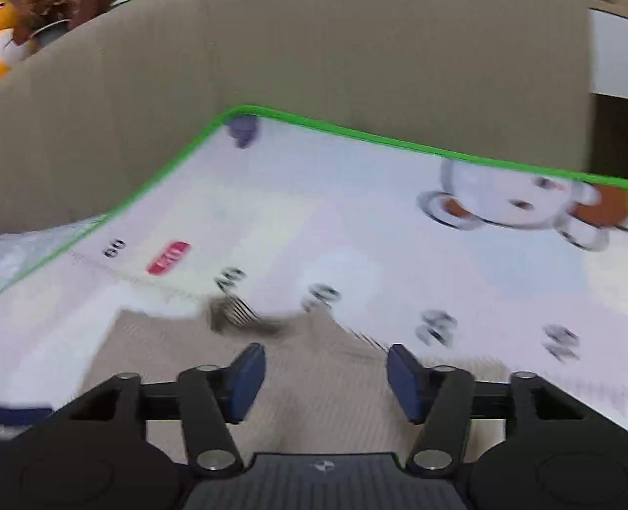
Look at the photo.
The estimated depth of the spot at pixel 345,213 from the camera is 15.8in.
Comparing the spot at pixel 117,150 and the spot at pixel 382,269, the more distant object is the spot at pixel 117,150.
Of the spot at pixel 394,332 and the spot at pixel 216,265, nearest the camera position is the spot at pixel 394,332.
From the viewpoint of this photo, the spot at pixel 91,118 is 19.5in away.
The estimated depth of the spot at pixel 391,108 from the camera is 17.6in.
